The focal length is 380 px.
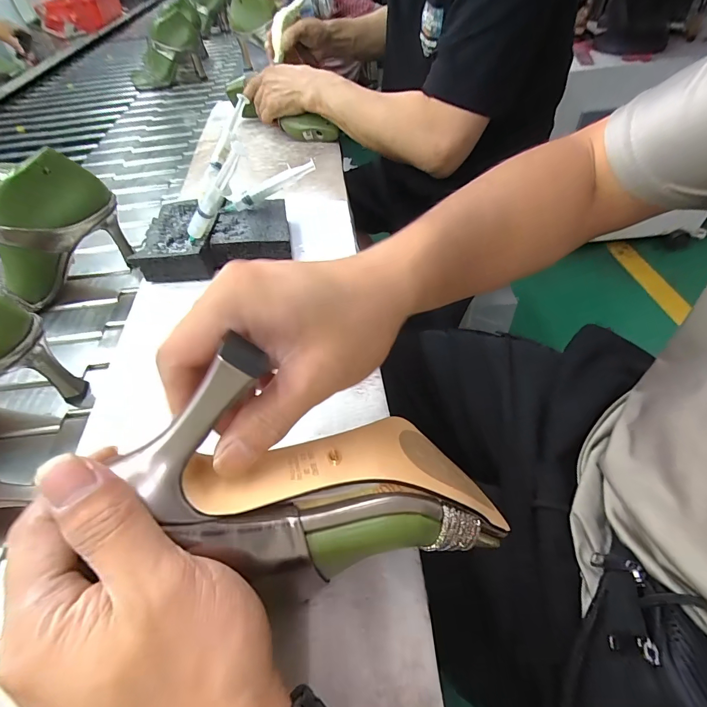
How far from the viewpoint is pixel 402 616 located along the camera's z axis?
0.223m

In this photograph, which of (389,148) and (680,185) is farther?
(389,148)

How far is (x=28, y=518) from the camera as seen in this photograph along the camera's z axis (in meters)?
0.152

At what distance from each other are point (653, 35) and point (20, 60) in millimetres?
2206

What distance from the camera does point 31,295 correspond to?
48.2 cm

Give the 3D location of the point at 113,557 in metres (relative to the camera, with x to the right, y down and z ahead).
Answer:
(-0.084, 0.071, 0.133)

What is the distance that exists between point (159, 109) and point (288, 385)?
121.3cm

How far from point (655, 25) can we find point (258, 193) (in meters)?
1.309

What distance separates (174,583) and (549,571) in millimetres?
306

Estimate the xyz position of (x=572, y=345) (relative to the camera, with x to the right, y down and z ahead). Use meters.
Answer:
(0.275, -0.010, 0.477)

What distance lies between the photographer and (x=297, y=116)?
0.655 metres

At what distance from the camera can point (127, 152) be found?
85.7 cm

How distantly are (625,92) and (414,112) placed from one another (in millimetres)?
1013

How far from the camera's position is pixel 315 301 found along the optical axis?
175 mm

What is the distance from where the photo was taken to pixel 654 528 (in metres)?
0.261

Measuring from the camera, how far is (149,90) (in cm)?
117.9

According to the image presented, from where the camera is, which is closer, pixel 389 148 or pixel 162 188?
pixel 389 148

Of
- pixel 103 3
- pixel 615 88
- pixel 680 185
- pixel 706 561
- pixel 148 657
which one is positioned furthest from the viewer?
pixel 103 3

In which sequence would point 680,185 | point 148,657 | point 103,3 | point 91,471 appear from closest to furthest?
point 148,657, point 91,471, point 680,185, point 103,3

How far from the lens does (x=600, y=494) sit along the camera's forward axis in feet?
1.051

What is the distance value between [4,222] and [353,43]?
0.712m

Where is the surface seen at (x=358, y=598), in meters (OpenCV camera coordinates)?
(0.003, 0.149, 0.231)

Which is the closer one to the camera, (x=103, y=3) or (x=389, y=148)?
(x=389, y=148)
